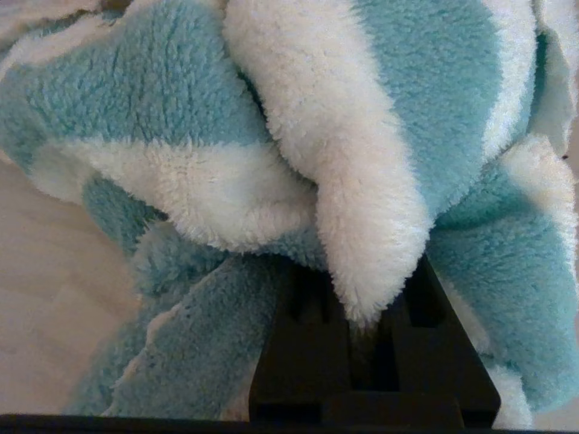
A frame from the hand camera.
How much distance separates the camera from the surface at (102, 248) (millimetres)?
192 millimetres.
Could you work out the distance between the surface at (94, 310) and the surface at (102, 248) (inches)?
1.2 inches.
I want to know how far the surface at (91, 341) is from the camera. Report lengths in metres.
0.173 metres.
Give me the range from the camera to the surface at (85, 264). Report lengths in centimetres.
18.9 centimetres.
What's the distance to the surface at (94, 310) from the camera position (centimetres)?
17.9 centimetres.
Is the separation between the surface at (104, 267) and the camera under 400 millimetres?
Yes.
